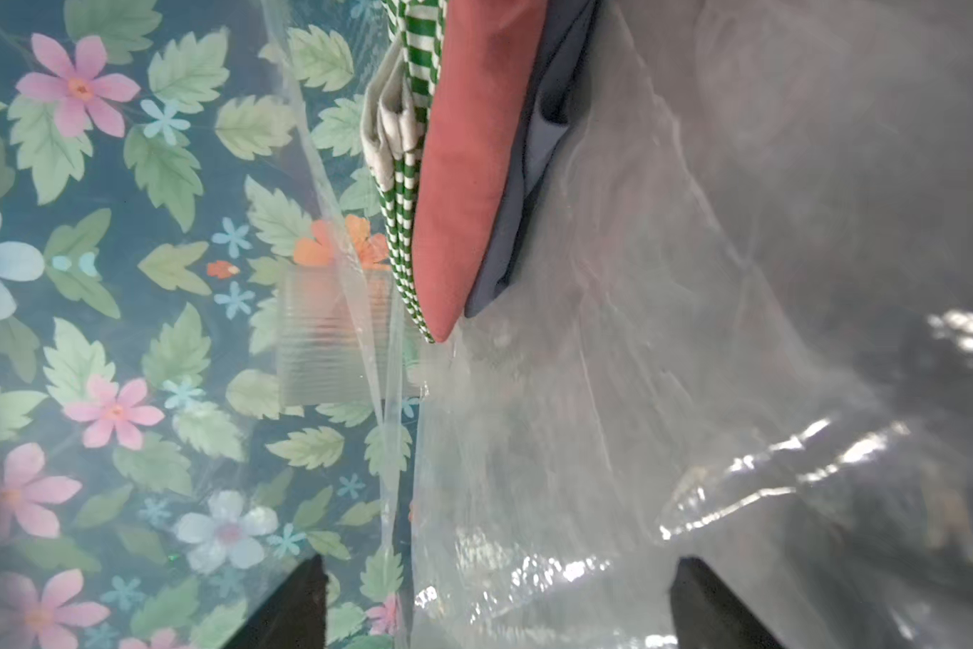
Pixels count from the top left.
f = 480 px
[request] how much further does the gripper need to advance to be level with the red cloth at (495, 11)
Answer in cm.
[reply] about 8 centimeters
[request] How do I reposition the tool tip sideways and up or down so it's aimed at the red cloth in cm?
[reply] 0 centimeters right, 10 centimeters up
